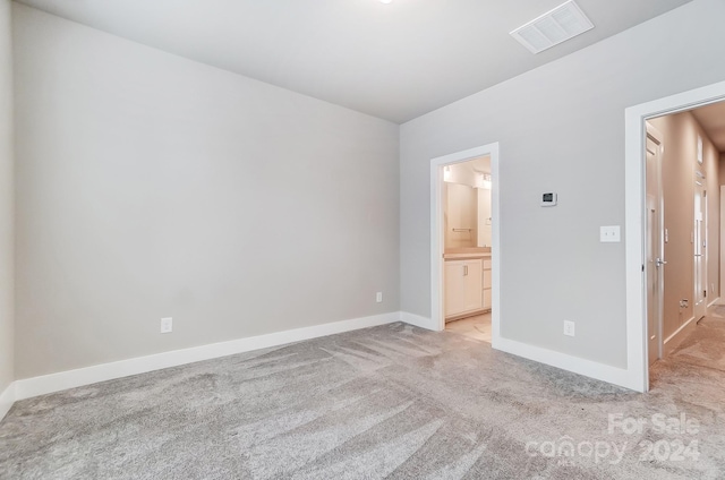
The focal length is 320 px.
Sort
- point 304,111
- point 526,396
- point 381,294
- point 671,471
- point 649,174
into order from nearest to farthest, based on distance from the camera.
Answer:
point 671,471
point 526,396
point 649,174
point 304,111
point 381,294

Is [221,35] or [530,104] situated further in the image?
[530,104]

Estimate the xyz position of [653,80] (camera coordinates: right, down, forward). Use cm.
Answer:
(205, -113, 229)

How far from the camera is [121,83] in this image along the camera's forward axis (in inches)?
101

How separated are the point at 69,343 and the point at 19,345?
0.26 m

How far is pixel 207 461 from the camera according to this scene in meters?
1.60

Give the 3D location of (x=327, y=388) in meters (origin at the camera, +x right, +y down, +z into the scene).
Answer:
(-0.25, 1.10, 2.39)

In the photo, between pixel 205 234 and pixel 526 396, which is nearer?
pixel 526 396

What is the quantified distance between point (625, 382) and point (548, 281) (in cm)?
89

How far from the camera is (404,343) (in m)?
3.44

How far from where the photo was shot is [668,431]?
1821 millimetres

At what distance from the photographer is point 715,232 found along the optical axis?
5.46 metres

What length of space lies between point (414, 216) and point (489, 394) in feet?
7.87

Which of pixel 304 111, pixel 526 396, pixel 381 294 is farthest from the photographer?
pixel 381 294

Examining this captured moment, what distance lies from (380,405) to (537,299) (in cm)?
179

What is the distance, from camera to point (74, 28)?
2395 millimetres

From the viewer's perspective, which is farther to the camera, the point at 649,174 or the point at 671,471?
the point at 649,174

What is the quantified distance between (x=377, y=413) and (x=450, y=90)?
3074 mm

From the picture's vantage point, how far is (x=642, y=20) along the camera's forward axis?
7.54 ft

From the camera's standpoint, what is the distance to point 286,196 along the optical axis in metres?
3.44

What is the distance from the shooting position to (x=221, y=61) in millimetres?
2889

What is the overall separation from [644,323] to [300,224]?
121 inches

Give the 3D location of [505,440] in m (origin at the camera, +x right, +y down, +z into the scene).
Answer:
(0.77, 1.09, 1.75)
